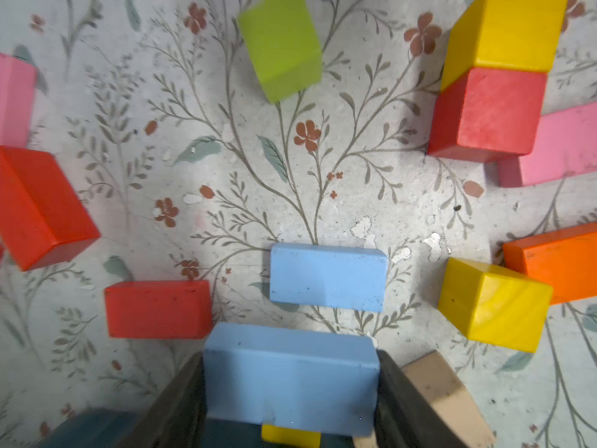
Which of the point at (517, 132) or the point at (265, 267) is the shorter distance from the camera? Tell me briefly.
The point at (517, 132), it seems.

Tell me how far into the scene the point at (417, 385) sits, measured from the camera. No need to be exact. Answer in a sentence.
It's about 13 cm away.

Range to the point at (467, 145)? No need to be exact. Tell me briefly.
11 cm from the camera.

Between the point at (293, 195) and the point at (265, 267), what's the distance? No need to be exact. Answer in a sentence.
It's about 4 cm.

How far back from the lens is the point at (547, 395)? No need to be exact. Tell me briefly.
About 14 cm.

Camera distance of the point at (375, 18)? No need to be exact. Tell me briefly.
Around 12 cm.

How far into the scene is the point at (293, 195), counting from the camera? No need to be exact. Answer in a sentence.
The depth is 14 cm.

